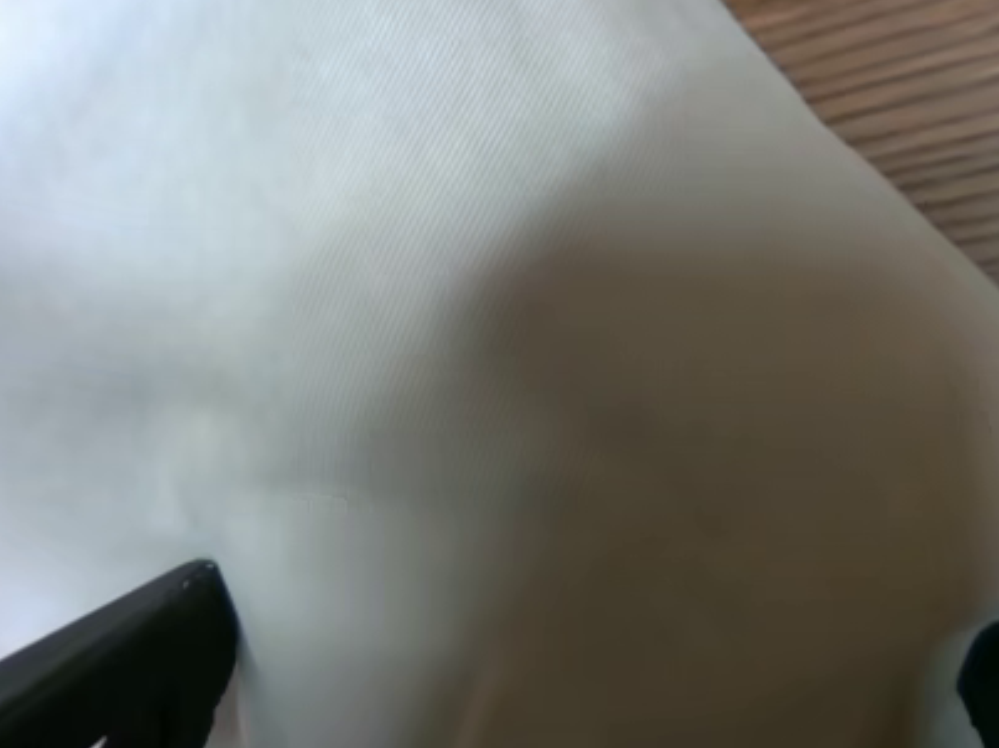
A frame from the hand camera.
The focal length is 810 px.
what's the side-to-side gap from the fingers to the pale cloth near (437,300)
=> Left: 2.5 centimeters.
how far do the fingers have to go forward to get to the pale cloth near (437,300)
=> Approx. 3.8 centimeters.
